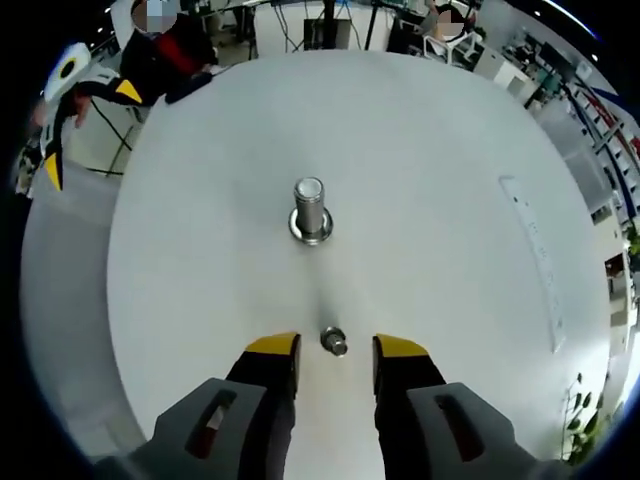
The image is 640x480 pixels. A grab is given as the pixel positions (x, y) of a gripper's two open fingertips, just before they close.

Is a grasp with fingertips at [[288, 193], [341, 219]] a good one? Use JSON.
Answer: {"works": true}

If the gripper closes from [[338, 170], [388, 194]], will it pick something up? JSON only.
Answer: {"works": false, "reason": "misses"}

